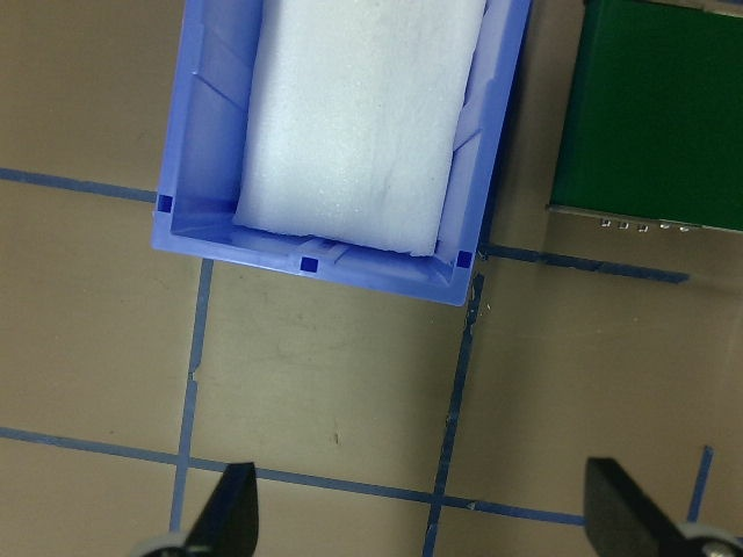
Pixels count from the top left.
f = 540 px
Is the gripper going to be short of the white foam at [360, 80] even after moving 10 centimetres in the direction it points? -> Yes.
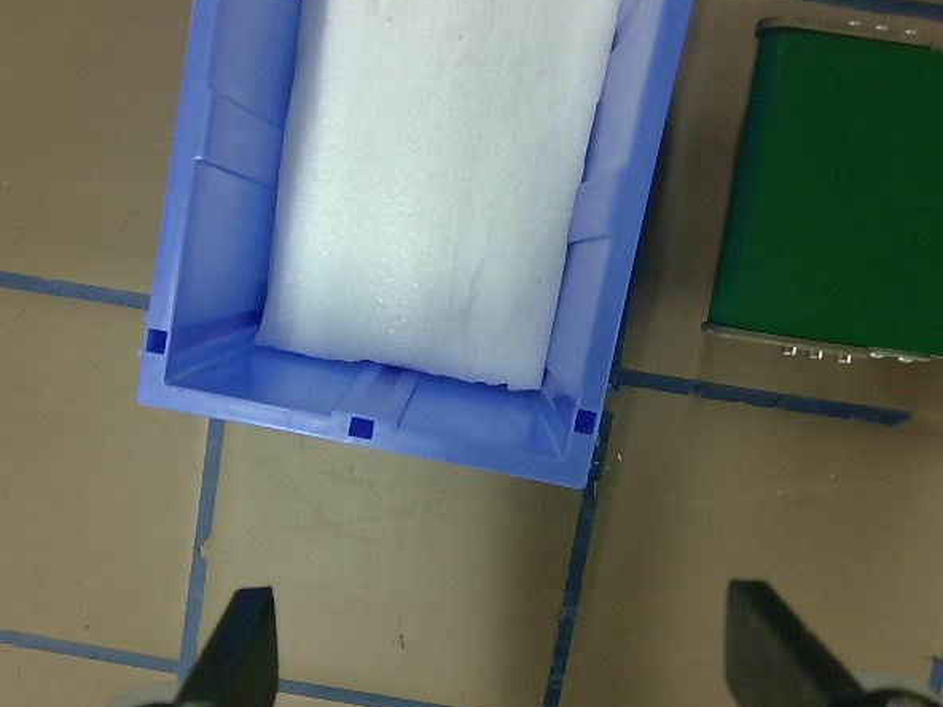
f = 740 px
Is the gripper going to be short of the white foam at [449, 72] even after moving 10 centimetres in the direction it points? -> Yes.
